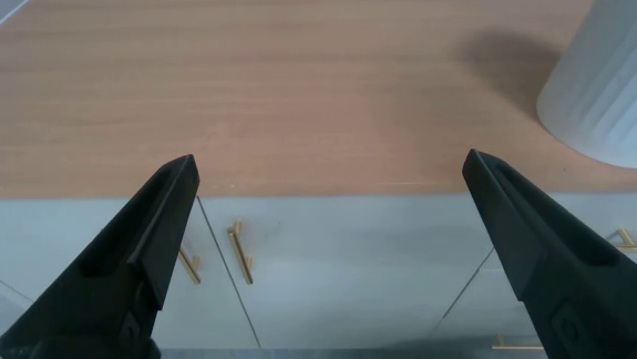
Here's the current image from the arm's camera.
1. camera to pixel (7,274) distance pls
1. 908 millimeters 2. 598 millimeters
2
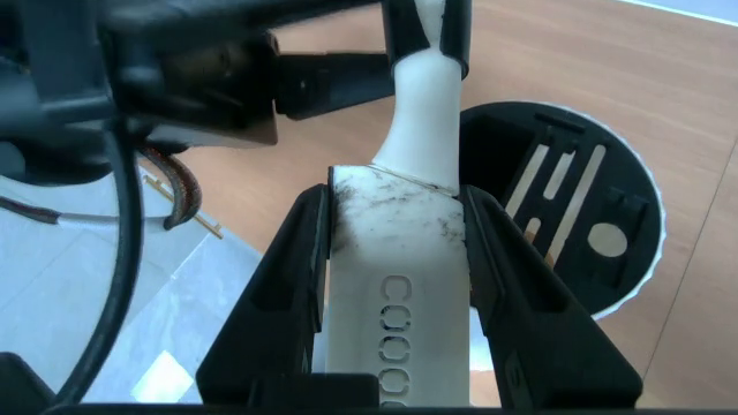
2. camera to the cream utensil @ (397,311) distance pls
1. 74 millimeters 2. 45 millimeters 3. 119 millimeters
3
